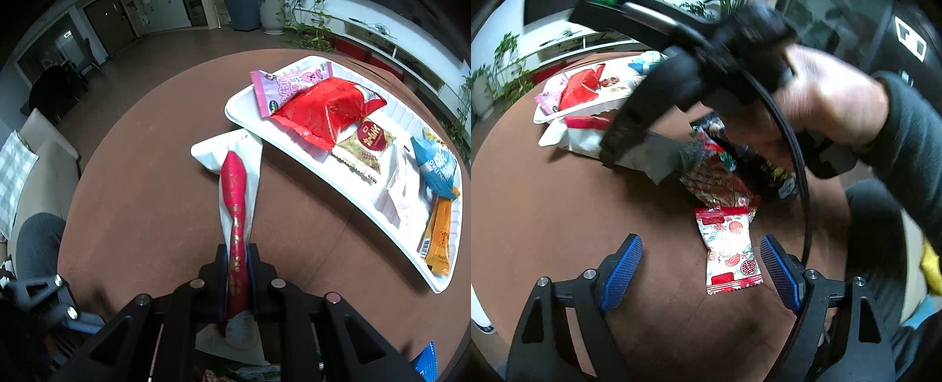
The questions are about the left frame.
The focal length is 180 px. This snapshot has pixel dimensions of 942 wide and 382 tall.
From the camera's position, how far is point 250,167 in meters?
0.15

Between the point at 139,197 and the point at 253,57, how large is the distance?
30.5cm

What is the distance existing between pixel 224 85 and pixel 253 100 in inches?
3.65

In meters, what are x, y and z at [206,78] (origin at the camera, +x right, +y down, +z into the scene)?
(-0.048, -0.205, 0.239)

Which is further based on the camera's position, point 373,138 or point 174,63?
point 174,63

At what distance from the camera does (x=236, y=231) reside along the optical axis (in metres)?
0.11

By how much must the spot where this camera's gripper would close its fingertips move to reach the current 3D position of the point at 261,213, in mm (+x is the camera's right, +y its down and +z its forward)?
(20, -29, 21)

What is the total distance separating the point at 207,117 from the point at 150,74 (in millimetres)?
1774

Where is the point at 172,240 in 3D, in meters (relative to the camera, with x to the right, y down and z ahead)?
(-0.056, 0.032, 0.151)

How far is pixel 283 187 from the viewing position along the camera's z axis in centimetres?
15.5

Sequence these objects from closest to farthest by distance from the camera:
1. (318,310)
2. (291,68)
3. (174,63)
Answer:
(318,310)
(291,68)
(174,63)

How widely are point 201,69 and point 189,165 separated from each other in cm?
21.8

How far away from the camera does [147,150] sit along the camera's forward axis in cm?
19.8

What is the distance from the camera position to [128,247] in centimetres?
15.8

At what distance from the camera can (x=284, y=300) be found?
63mm

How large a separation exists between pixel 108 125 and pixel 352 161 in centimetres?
161.4

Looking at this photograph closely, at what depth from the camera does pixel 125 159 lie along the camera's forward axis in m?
0.20

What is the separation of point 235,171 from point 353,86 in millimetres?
166

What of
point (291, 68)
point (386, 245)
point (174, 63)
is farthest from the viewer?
point (174, 63)

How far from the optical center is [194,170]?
0.17 meters

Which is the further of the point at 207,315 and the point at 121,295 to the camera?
the point at 121,295

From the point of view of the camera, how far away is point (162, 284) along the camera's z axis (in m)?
0.14

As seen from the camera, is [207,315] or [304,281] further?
[304,281]

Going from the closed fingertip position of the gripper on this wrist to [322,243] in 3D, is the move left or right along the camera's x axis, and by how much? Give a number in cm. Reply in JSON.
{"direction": "right", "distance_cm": 6.9}

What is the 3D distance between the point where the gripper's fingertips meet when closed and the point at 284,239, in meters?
0.04

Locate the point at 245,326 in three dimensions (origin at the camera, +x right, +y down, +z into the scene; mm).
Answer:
(5, 65, 81)

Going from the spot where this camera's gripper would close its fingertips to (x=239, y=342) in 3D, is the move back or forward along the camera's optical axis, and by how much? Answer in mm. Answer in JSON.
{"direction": "back", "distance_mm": 50}
